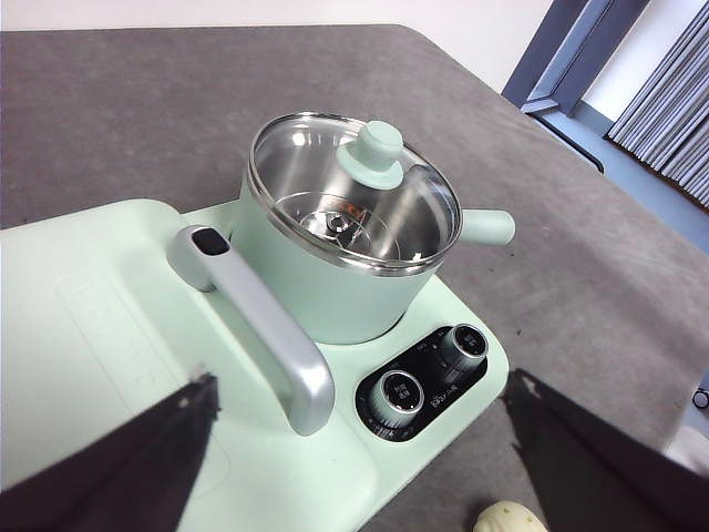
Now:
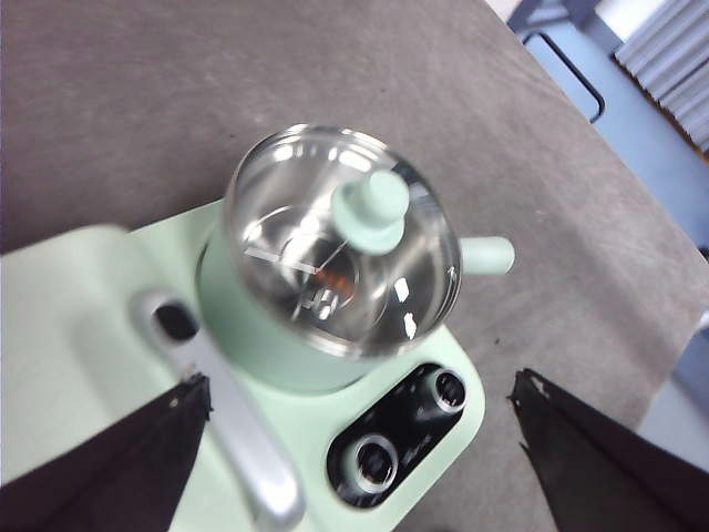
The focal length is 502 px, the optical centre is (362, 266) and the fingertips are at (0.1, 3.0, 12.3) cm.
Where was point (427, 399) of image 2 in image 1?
[449, 353]
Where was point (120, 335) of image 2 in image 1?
[163, 269]
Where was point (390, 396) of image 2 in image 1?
[413, 350]
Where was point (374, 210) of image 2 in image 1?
[374, 147]
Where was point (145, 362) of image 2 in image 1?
[185, 290]
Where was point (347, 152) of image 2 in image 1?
[347, 136]
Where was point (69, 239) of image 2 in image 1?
[118, 206]
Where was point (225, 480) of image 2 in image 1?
[262, 382]
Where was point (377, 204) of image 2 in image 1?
[376, 142]
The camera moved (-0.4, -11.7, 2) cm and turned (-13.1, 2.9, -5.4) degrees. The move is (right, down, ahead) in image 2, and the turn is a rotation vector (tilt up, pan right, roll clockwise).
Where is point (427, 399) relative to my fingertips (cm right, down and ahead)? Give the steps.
In image 1: (449, 353)
Lens distortion: small
Corrected for the turn = (449, 353) rotated by (13.1, -2.9, 5.4) degrees = (419, 244)
Parallax in y = 244 − 399 = -155 px
Pixels from centre = 244 − 266 = -22 px
Depth = (focal length × move down − pixels from centre × move ahead) ÷ parallax = (502 × (-11.7) − (-22) × 2) ÷ (-155) = (-5873.4 − (-44)) ÷ (-155) = -5829.4 ÷ (-155) = 37.6 cm
Right of the camera = (x − centre x) × depth ÷ focal length = (427 − 362) × 37.6 ÷ 502 = 4.9 cm
Down from the camera = (y − centre y) × depth ÷ focal length = (399 − 266) × 37.6 ÷ 502 = 10.0 cm
Offset = (right, down, depth) − fingertips = (4.9, 10.0, 37.6) − (0.1, 3.0, 12.3) = (4.8, 7.0, 25.3) cm
Is that point where the fingertips would close? no
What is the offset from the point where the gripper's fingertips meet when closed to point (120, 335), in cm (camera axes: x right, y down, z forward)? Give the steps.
In image 1: (163, 269)
Lens distortion: small
Corrected for the turn = (163, 269) rotated by (13.1, -2.9, 5.4) degrees = (133, 130)
Parallax in y = 130 − 335 = -205 px
Pixels from centre = 130 − 266 = -136 px
Depth = (focal length × move down − pixels from centre × move ahead) ÷ parallax = (502 × (-11.7) − (-136) × 2) ÷ (-205) = (-5873.4 − (-272)) ÷ (-205) = -5601.4 ÷ (-205) = 27.3 cm
Right of the camera = (x − centre x) × depth ÷ focal length = (120 − 362) × 27.3 ÷ 502 = -13.2 cm
Down from the camera = (y − centre y) × depth ÷ focal length = (335 − 266) × 27.3 ÷ 502 = 3.8 cm
Offset = (right, down, depth) − fingertips = (-13.2, 3.8, 27.3) − (0.1, 3.0, 12.3) = (-13.3, 0.8, 15.0) cm
Is that point where the fingertips would close? no
